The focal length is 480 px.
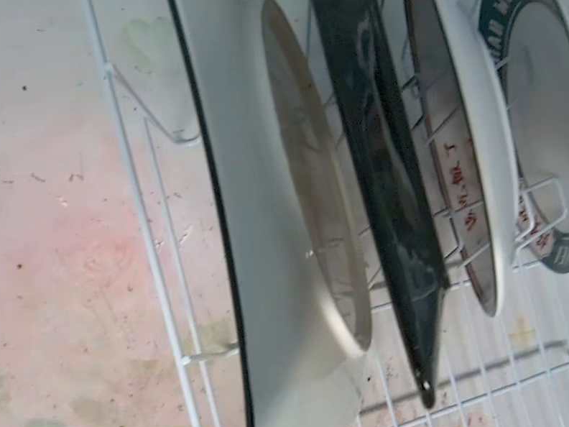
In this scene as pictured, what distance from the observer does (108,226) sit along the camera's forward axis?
0.365m

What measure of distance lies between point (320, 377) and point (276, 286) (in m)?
0.039

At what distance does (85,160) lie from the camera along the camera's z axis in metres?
0.375

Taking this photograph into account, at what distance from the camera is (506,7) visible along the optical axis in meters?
0.332

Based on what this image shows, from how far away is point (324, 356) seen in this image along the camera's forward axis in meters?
0.175

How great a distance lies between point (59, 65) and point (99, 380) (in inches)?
8.55

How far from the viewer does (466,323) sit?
37.1cm

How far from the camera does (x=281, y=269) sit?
0.526ft

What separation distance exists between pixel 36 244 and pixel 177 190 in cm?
10.5

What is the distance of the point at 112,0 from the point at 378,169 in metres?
0.319

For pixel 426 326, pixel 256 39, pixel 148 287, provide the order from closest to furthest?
pixel 426 326, pixel 256 39, pixel 148 287

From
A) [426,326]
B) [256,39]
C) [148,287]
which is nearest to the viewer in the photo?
[426,326]

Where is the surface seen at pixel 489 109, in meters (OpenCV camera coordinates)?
(0.089, -0.040, 0.215)

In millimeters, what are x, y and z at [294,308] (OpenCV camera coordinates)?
(4, 31, 163)

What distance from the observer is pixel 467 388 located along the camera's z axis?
0.358 m

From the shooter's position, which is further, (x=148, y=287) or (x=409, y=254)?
(x=148, y=287)

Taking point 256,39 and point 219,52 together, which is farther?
point 256,39

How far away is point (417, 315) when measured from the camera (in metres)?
0.150

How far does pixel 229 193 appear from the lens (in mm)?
149

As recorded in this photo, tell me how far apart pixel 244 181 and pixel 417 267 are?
6.2 cm

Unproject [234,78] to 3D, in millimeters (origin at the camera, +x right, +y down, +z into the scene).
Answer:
(-15, -39, 171)

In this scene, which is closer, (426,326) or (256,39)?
(426,326)

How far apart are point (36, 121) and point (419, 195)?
30.7cm
